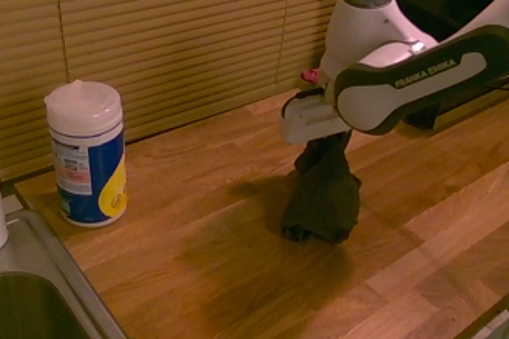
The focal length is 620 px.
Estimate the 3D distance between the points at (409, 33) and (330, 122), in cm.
21.1
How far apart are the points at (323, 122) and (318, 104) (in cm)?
4.1
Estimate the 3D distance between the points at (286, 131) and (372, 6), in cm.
23.9
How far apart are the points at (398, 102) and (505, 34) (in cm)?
15.0
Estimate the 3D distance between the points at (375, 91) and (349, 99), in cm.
3.8
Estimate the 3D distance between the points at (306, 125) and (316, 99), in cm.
4.4
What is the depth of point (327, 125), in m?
0.977
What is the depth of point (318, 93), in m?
0.934
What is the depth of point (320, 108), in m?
0.940
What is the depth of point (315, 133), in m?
0.977
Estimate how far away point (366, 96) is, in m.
0.764
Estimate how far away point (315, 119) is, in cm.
95.7
